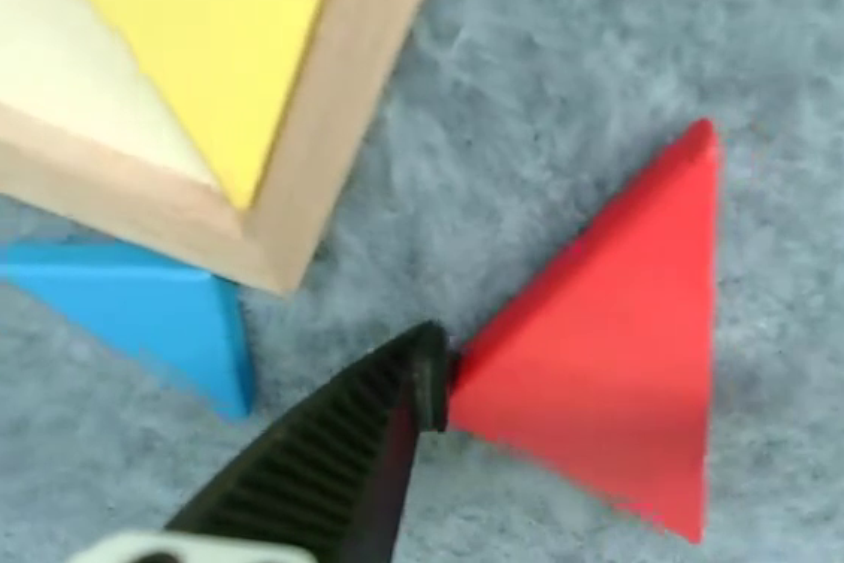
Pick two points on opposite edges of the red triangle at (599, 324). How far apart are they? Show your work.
True span ≈ 3.5 cm
Endpoints: (493, 319), (711, 331)
Apparent span = √((711 - 493)² + (331 - 319)²) = 218 px
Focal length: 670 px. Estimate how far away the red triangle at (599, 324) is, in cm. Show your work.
Distance = focal length · true span / apparent span = 670 · 3.5 / 218 = 10.8 cm
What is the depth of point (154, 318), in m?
0.108
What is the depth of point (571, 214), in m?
0.104
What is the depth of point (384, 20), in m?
0.079
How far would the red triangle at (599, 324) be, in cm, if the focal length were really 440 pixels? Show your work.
Distance = focal length · true span / apparent span = 440 · 3.5 / 218 = 7.1 cm
